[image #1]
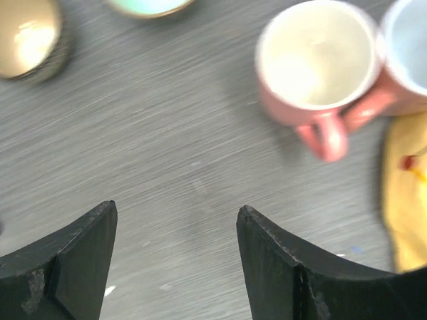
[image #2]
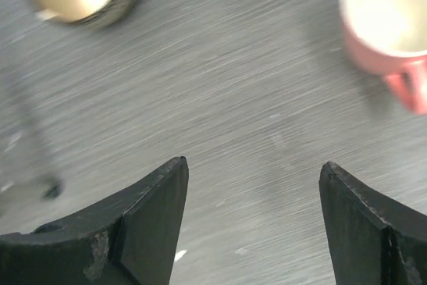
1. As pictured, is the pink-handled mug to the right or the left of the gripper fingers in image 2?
Right
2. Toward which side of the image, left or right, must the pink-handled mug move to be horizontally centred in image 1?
Left
